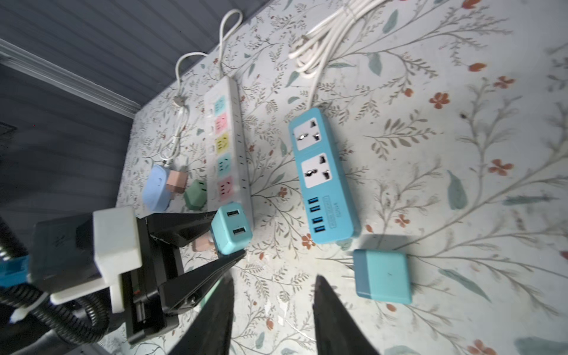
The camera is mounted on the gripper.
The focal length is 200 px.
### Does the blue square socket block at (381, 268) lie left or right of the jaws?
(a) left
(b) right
b

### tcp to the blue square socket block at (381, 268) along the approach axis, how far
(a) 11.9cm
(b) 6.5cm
b

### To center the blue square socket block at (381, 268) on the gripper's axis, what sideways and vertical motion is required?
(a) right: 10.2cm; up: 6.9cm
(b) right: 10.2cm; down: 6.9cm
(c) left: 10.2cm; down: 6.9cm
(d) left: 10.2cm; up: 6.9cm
b

